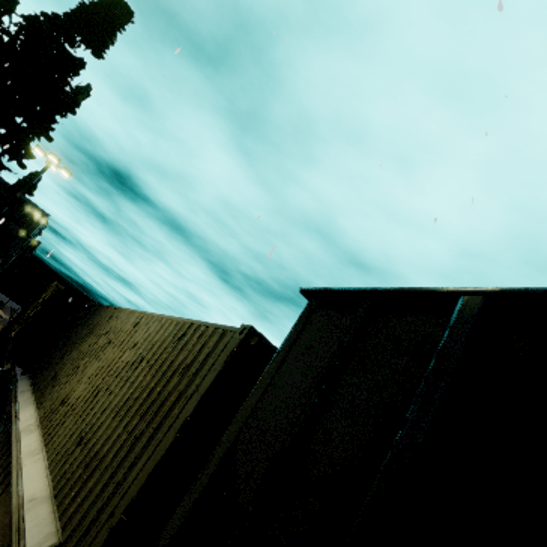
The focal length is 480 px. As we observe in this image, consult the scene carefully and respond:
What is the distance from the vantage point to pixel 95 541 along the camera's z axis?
4.21 m

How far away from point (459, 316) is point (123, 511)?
3.31 m

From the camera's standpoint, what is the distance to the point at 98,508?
4706 mm

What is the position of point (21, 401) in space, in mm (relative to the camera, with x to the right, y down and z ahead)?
(-5219, 2578, 10664)

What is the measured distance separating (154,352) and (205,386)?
226cm

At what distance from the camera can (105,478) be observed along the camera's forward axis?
198 inches

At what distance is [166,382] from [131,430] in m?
0.57

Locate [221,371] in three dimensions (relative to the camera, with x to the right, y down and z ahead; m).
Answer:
(-0.46, 0.86, 4.53)

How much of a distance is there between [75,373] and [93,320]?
2706mm

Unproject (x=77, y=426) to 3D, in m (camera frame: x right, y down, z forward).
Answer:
(-2.66, 2.02, 6.99)

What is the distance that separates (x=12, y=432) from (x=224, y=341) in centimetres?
589

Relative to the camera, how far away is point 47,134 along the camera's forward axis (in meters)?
33.3

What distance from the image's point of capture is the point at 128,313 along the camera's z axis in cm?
952

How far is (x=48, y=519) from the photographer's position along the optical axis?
17.3 feet

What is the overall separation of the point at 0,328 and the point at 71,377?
4077 centimetres

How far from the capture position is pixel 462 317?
221 centimetres

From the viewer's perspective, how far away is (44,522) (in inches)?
206

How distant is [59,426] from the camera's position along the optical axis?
771cm
